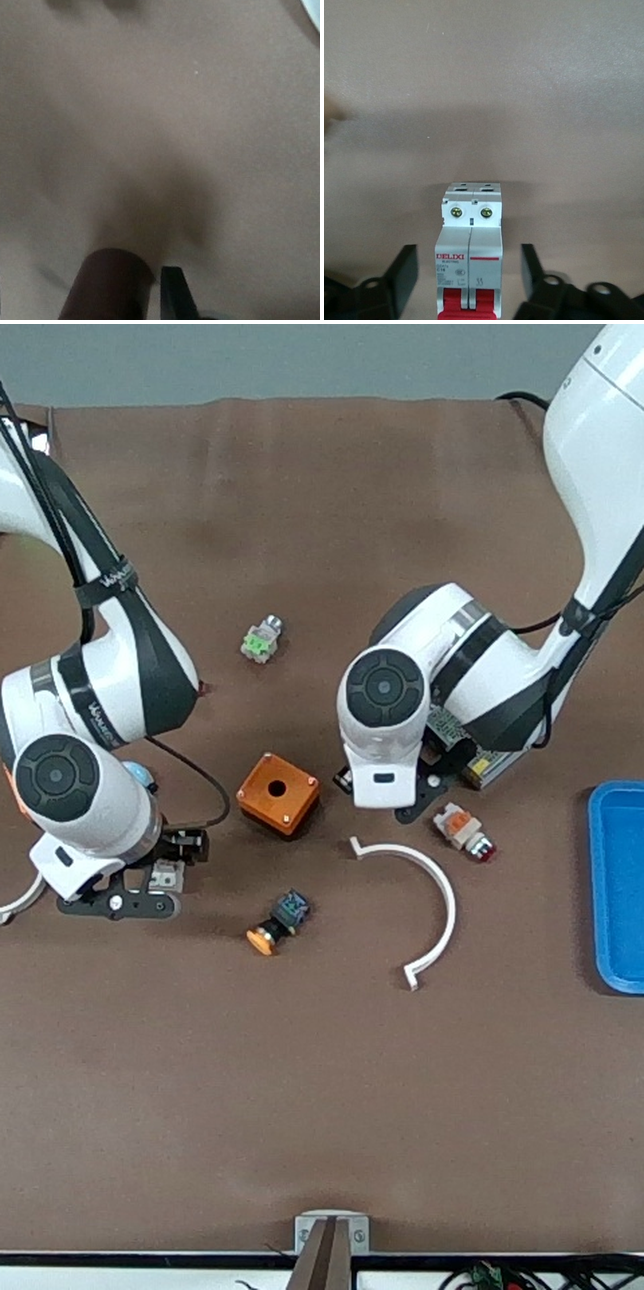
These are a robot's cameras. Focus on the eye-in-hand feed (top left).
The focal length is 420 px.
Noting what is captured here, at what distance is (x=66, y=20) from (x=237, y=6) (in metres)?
0.056

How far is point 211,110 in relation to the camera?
5.80 inches

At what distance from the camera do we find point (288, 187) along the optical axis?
154 millimetres

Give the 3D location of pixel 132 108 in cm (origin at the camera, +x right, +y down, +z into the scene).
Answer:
(-1.0, -1.8, 14.9)

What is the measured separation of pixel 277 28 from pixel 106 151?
0.070 metres

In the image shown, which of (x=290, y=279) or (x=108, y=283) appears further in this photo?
(x=290, y=279)

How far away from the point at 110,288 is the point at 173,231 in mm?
34

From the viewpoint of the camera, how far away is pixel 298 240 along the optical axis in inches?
6.32

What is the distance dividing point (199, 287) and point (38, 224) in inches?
2.68

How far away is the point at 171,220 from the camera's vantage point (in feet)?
0.532

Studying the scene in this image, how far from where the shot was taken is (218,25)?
0.452 ft

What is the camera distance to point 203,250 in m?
0.165

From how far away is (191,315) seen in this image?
4.98 inches

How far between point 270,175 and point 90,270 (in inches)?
2.85

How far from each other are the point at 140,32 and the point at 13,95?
5.2cm

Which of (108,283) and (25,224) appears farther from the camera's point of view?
(25,224)

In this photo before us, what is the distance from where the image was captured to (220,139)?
150 millimetres

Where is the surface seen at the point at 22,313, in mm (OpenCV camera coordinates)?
(-60, 68, 182)

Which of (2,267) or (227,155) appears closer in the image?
(227,155)

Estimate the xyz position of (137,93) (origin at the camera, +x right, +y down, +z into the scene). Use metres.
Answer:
(-0.008, -0.023, 0.147)

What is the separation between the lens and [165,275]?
6.01 inches
